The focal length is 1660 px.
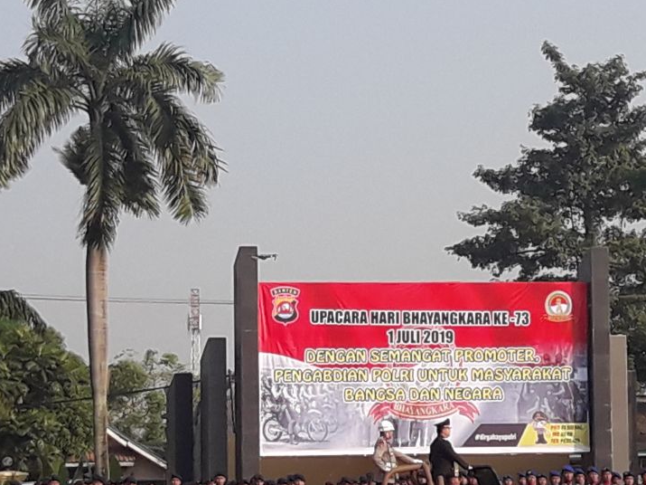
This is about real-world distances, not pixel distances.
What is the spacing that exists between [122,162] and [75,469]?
3346cm

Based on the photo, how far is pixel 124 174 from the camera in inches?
1424

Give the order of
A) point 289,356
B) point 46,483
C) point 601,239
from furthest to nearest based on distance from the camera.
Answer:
point 601,239
point 289,356
point 46,483

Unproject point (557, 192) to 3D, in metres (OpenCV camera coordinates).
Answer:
(9.03, -1.93, 63.55)

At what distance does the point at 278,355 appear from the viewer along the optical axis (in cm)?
3435

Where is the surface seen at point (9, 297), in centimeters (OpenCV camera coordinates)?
(-591, 103, 3129)

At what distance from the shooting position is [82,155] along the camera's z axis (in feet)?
117

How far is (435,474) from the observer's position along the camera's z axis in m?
23.1

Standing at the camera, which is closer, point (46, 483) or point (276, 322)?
point (46, 483)

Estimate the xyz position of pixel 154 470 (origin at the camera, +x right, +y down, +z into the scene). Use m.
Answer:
(-7.61, 10.33, 74.90)

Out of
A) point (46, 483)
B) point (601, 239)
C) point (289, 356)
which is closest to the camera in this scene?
point (46, 483)

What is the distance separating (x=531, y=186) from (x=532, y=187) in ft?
0.19

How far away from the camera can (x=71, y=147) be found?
36134mm

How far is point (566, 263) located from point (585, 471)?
110 feet

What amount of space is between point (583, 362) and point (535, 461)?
8.09 feet

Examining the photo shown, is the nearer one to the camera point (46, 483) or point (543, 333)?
point (46, 483)

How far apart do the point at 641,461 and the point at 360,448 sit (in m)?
23.8

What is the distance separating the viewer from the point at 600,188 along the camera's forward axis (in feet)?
205

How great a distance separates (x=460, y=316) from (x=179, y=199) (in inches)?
259

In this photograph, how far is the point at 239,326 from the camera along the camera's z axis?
34064 millimetres

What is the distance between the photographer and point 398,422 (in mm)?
34516

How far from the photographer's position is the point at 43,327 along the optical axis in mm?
32254

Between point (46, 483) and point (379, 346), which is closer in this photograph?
point (46, 483)
